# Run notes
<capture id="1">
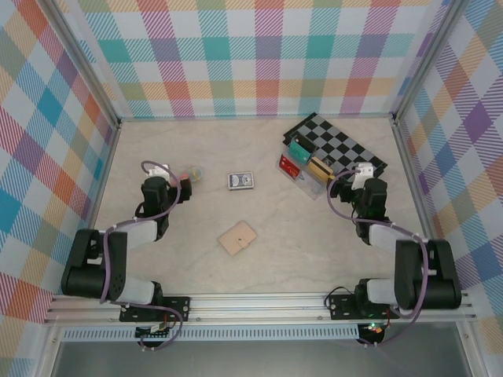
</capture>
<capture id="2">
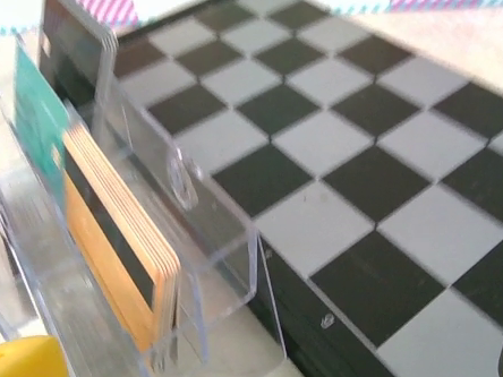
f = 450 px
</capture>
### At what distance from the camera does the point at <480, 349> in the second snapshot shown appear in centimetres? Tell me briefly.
15.2 cm, roughly.

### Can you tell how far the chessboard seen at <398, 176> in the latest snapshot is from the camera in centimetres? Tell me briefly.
21.2 cm or so.

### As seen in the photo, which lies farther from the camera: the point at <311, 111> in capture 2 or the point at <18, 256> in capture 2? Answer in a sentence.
The more distant is the point at <311, 111> in capture 2.

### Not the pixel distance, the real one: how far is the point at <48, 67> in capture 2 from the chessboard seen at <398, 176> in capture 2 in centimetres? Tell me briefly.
Roughly 19.1 cm in a straight line.

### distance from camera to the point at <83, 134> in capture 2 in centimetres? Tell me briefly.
About 17.5 cm from the camera.

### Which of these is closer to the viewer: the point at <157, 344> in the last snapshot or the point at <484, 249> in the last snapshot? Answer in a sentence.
It's the point at <157, 344> in the last snapshot.

